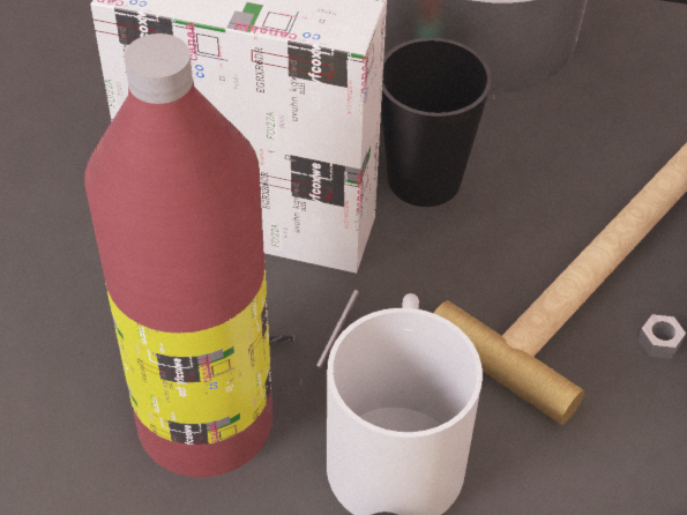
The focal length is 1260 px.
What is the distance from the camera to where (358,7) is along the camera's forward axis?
76.2cm

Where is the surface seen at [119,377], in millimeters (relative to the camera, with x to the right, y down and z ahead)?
(-149, 79, 836)

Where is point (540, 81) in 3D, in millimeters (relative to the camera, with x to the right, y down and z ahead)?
(160, -143, 1020)

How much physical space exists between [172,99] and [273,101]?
0.685 ft

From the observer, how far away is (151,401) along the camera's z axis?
73.3cm

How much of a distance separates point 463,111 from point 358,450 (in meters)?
0.26

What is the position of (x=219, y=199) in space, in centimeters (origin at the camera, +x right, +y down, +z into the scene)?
(-6.0, -2.8, 61.1)

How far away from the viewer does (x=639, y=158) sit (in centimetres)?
97.0

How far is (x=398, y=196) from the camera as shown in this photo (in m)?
0.94

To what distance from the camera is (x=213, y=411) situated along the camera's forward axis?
73.3 cm

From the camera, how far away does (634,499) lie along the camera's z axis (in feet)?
2.57

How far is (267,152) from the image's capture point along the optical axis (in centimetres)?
82.2

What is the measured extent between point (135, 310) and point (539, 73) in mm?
472

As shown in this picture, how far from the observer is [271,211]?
86.6 centimetres

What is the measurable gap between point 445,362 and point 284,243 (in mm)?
180

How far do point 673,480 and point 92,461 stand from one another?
36.7 cm

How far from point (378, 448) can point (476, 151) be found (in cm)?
34.0

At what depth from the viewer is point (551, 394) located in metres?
0.80
